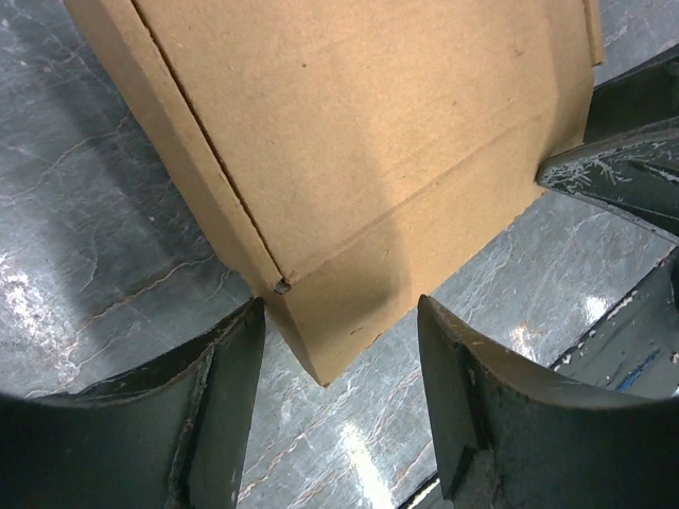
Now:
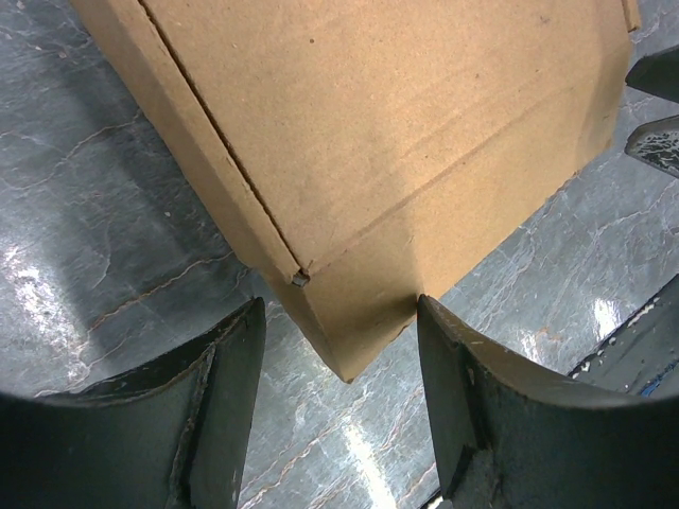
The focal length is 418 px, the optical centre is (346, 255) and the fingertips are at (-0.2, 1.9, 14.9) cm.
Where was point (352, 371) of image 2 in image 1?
[330, 374]
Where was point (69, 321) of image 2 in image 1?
[58, 323]
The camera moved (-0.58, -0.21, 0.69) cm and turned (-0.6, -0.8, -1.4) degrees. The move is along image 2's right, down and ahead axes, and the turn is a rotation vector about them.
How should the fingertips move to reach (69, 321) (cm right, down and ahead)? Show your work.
In image 1: (58, 323)
Lens distortion: small
Corrected for the turn = (58, 323) rotated by (0.6, 0.8, 1.4) degrees = (65, 311)
Disparity in y = 311 - 321 = -10 px
Pixels from centre = 311 - 255 = 56 px
Depth = (focal length * move down - pixels from centre * move ahead) / disparity = (418 * (-0.21) - 56 * 0.69) / (-10) = (-87.78 - 38.64) / (-10) = -126.42 / (-10) = 12.6 cm
Right of the camera: about -8.5 cm
Down from the camera: about 2.0 cm
Offset = (right, down, depth) - fingertips = (-8.5, 2.0, 12.6) - (-0.2, 1.9, 14.9) = (-8.3, 0.1, -2.3) cm
Between the fingers? no
